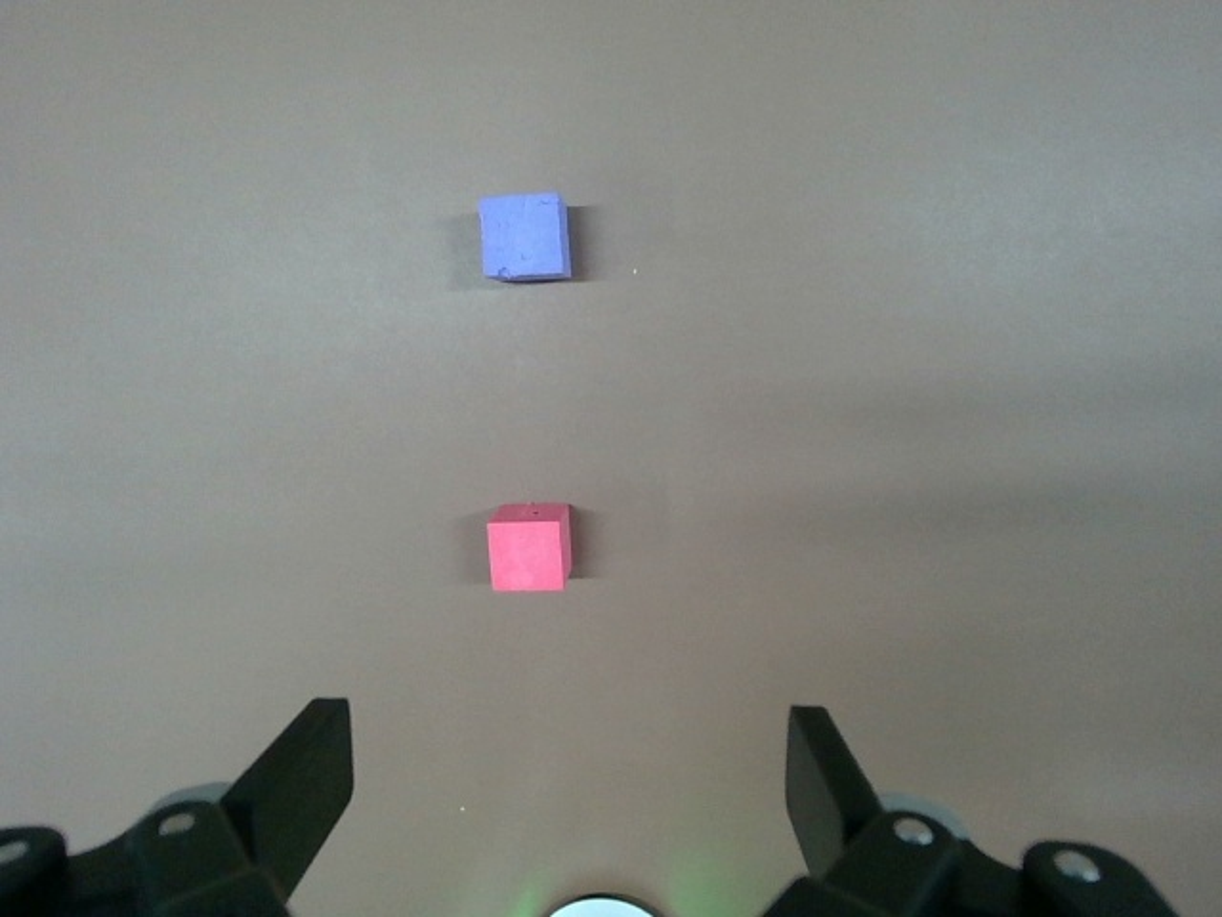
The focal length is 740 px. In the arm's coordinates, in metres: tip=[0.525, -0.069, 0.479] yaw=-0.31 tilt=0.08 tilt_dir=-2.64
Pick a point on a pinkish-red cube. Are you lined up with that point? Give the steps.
Pinkish-red cube: pixel (529, 551)
Where the gripper would land: (635, 457)
Gap right in the image ≈ -0.086 m
Gap up in the image ≈ -0.067 m
Image right, in the arm's axes = (cos(yaw), sin(yaw)) = (cos(-0.31), sin(-0.31)) = (0.952, -0.305)
Image up, in the arm's axes = (-sin(yaw), cos(yaw)) = (0.305, 0.952)
Move = gap right × image right + gap up × image up = -0.086 × (0.952, -0.305) + (-0.067) × (0.305, 0.952) = (-0.102, -0.038) m
New position = tip + move = (0.525, -0.069) + (-0.102, -0.038) = (0.423, -0.107) m
Length of the move = √((-0.102)² + (-0.038)²) = 0.109 m
Lined up (within 0.02 m)? 0.109 ≥ 0.02, so no
